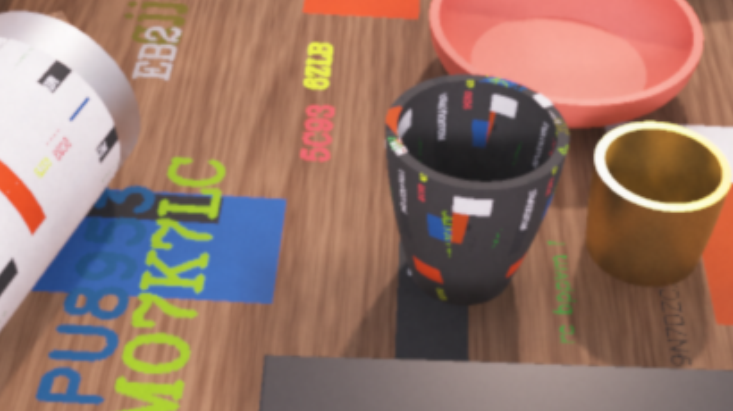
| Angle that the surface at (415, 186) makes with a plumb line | 4° |
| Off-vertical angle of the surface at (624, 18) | 52° |
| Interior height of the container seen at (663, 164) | 3.3 cm |
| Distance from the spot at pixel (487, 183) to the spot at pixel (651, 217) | 6.1 cm |
